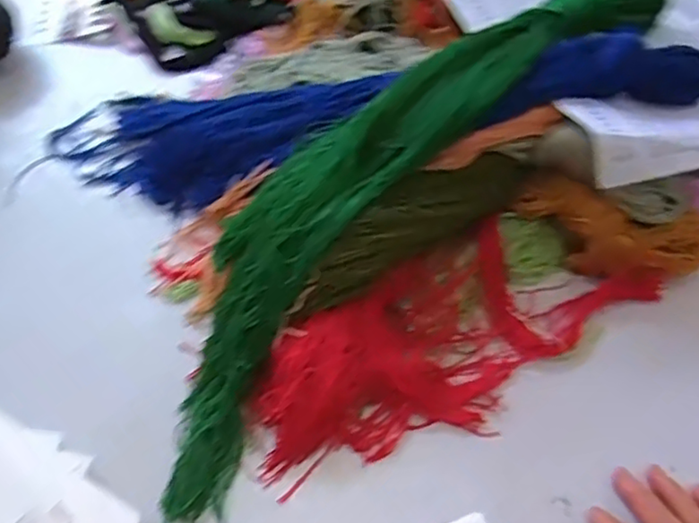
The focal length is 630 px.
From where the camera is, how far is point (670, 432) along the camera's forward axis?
476 millimetres

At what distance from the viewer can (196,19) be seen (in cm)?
63.5

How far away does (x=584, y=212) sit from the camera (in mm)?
489

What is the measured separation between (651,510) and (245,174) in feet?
1.26

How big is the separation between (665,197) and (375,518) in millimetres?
318

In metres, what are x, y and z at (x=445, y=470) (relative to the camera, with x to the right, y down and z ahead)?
(0.068, 0.149, 0.449)

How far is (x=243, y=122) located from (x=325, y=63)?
95 millimetres

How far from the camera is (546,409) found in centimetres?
47.4

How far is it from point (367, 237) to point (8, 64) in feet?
1.40

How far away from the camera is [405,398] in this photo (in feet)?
1.52

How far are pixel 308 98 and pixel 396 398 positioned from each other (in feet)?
0.81

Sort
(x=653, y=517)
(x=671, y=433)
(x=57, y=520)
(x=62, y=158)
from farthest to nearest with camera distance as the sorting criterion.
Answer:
(x=62, y=158)
(x=671, y=433)
(x=653, y=517)
(x=57, y=520)

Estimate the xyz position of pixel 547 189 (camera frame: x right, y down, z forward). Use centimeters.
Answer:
(15.6, -5.7, 49.5)

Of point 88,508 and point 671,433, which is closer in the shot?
point 88,508

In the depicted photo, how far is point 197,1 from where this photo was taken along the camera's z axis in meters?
0.63

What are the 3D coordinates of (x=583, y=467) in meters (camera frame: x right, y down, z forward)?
(0.170, 0.150, 0.458)

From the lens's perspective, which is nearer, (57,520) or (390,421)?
(57,520)

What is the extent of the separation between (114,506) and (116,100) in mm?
379

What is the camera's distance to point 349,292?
45.2 cm

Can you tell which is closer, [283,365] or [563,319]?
[283,365]

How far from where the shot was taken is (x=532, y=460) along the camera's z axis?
45.6 cm

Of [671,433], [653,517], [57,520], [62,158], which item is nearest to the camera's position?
[57,520]

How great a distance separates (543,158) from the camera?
48.0cm
